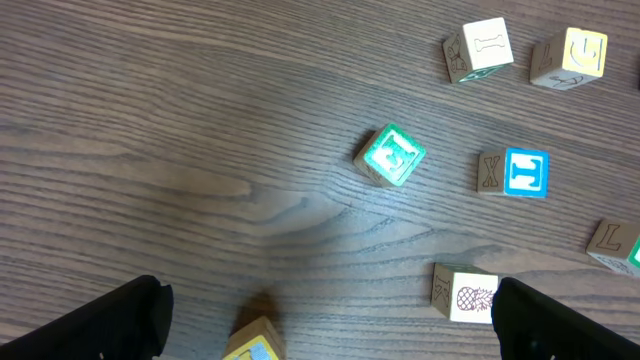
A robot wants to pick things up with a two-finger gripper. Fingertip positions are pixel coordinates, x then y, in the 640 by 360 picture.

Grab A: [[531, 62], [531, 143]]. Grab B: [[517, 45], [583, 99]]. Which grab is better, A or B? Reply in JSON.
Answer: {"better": "B", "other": "finger_hits_object"}

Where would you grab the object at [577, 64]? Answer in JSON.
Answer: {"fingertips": [[530, 18], [579, 113]]}

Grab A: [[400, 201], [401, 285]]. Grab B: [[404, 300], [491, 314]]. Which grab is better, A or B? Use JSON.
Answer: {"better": "B", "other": "misses"}

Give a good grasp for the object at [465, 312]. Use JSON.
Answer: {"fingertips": [[452, 329], [454, 245]]}

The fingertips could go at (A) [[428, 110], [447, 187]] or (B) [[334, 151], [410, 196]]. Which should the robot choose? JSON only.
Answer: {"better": "B", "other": "misses"}

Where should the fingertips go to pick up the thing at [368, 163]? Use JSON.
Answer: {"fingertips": [[352, 133], [411, 183]]}

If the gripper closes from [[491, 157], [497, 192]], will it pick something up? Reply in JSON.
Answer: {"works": false, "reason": "too_narrow"}

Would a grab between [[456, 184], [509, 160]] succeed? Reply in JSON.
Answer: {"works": false, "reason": "finger_hits_object"}

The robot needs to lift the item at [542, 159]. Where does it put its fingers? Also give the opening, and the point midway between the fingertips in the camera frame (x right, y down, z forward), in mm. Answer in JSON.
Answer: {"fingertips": [[498, 209], [501, 140]], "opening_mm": 50, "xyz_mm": [129, -5, 233]}

